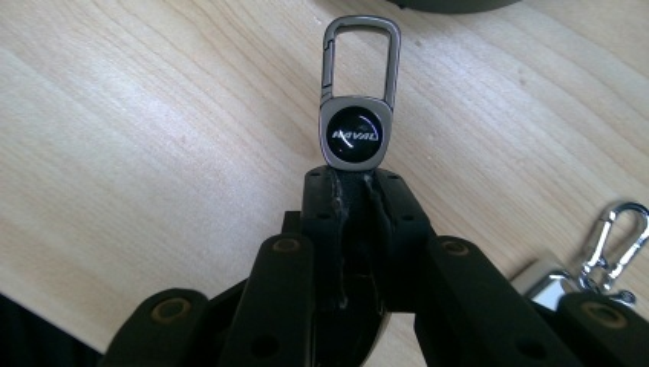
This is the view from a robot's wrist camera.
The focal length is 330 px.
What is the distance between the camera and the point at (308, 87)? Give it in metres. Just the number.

0.135

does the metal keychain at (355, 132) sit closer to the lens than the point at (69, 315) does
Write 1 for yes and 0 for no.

1

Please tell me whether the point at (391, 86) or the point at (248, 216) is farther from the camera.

point at (248, 216)

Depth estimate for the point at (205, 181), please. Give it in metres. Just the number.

0.141

